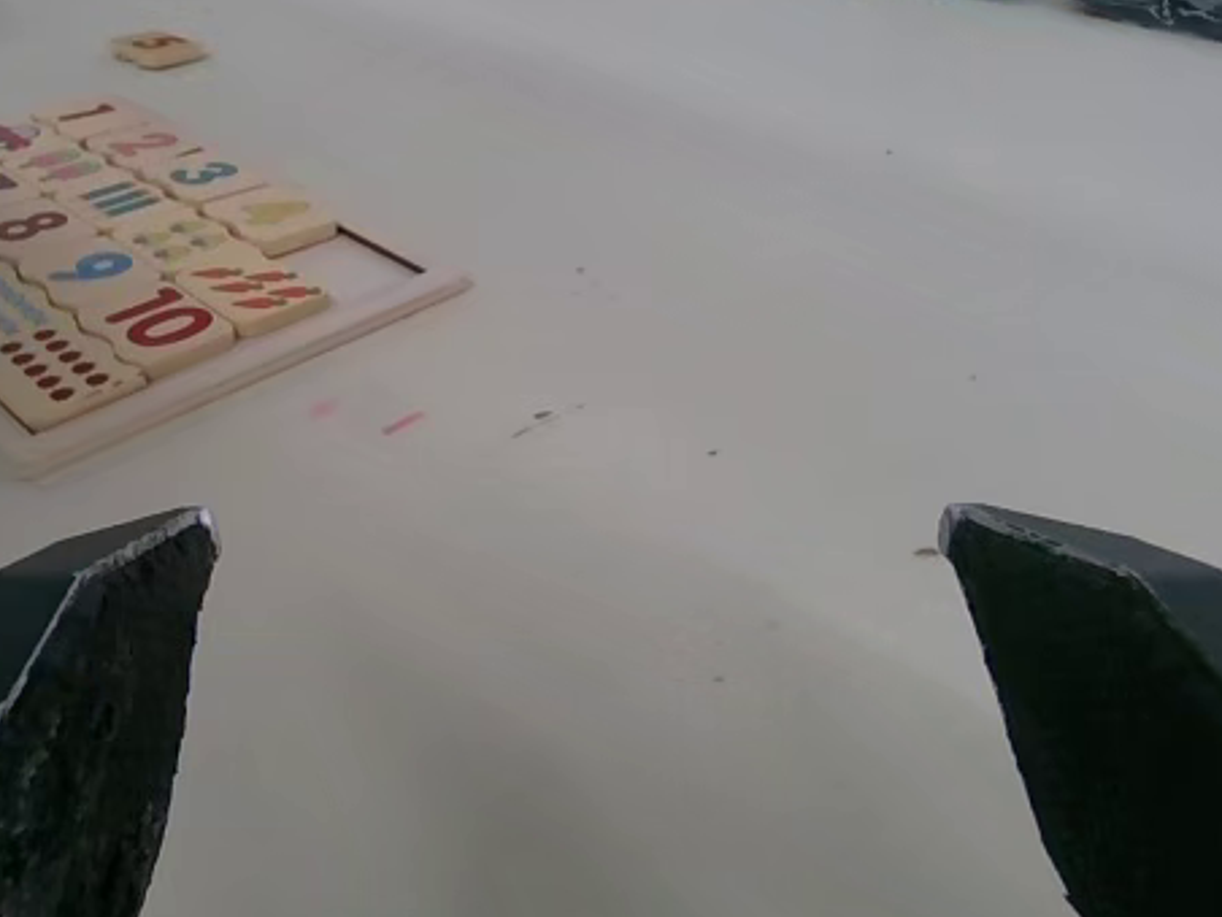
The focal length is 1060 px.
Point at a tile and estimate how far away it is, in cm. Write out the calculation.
Location: (155, 47)
Endpoints: (112, 51), (204, 51)
Size in pixels = 204 − 112 = 92 px
Physical size ≈ 3.8 cm
Distance = focal length × physical size / size in pixels = 1060 × 3.8 / 92 = 43.8 cm
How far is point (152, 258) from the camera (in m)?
0.287
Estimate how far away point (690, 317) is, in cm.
27.2
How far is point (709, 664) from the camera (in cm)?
18.0
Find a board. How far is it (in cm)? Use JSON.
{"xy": [101, 263], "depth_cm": 28.5}
